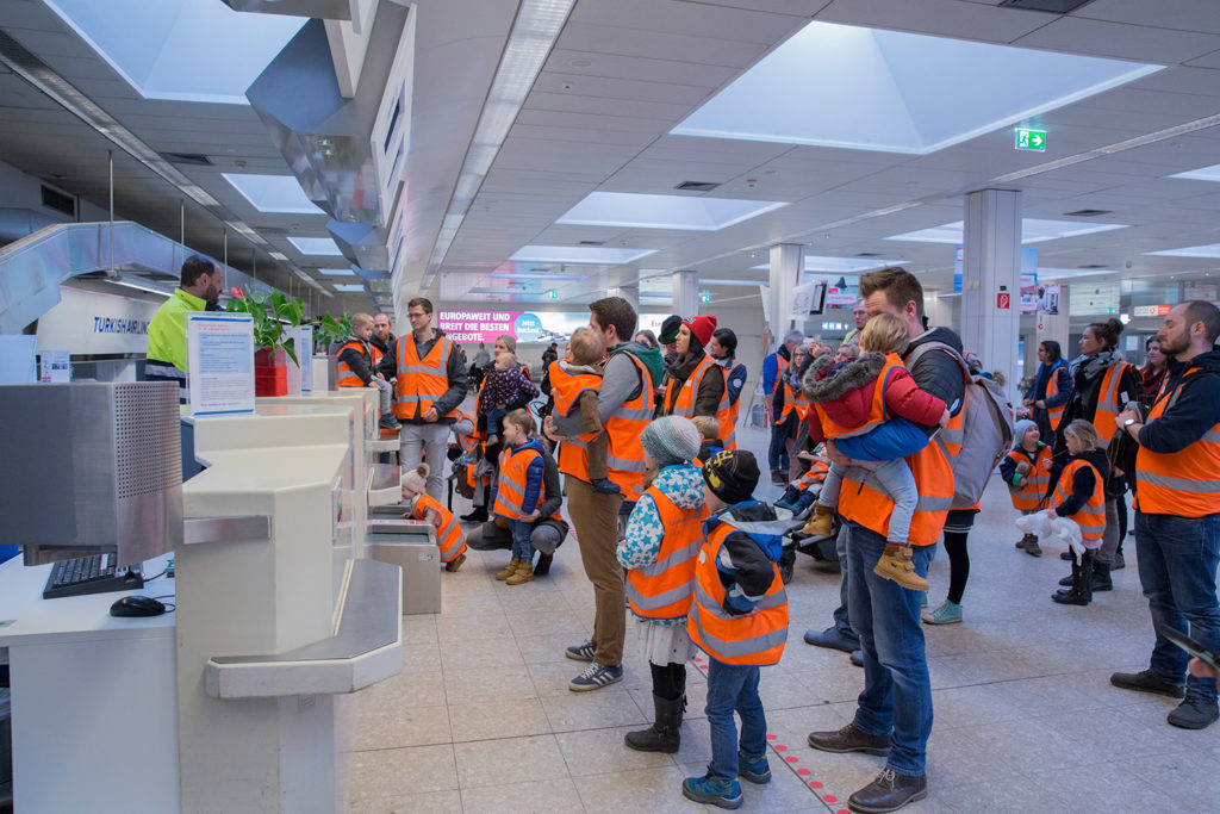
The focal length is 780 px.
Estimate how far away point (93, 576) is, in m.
1.938
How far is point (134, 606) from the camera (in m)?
1.681
